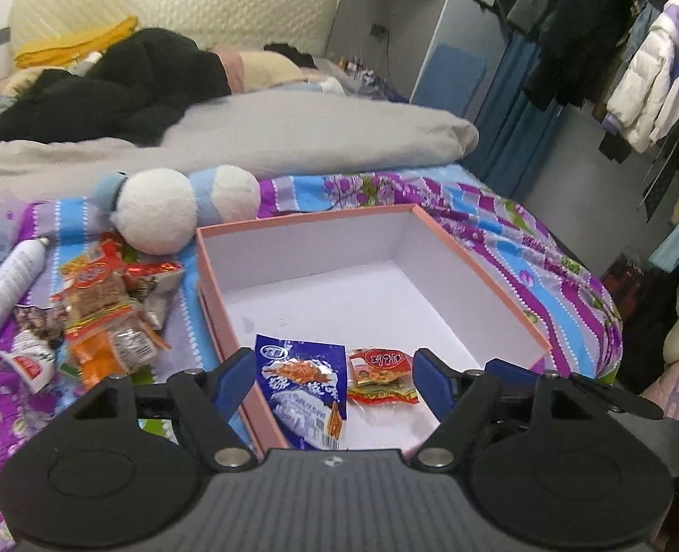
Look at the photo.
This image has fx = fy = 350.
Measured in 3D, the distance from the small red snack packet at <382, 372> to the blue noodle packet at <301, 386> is 11.1cm.
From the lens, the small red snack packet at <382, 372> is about 41.4cm away.
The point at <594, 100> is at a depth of 114.6cm.
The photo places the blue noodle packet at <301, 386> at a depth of 35.3cm.
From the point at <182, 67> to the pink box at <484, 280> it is 83.7cm.
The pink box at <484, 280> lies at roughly 45.1cm from the camera.
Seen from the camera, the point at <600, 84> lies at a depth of 105.7cm.
